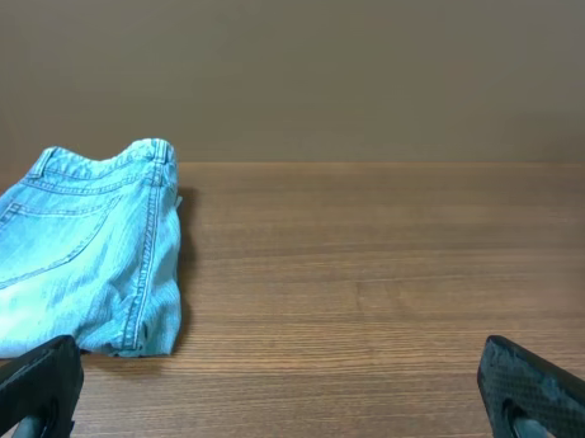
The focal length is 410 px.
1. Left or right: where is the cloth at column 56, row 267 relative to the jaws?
left
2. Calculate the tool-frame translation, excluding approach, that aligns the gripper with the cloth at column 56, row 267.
18.9 cm left, 12.1 cm down
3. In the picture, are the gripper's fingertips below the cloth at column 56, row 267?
yes
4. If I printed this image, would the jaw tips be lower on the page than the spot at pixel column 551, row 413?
no
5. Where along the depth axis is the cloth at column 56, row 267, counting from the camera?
34.2 cm
